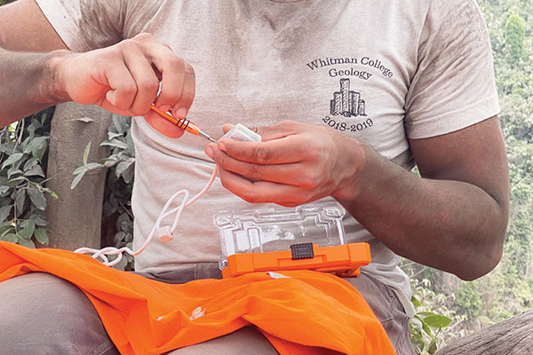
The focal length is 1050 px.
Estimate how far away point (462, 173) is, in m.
1.422
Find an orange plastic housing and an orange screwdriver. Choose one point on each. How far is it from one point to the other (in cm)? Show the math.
Orange plastic housing: pixel (318, 263), depth ~ 125.3 cm
Orange screwdriver: pixel (182, 123), depth ~ 124.5 cm
Difference across the image ~ 23.3 cm
Depth difference = 125.3 - 124.5 = 0.8 cm
Distance = sqrt(difference across the image**2 + depth difference**2) = sqrt(23.3**2 + 0.8**2) = 23.3 cm
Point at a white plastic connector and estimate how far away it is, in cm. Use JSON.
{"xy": [242, 134], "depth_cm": 116.7}
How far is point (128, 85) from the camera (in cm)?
117.3
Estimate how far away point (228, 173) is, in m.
1.188
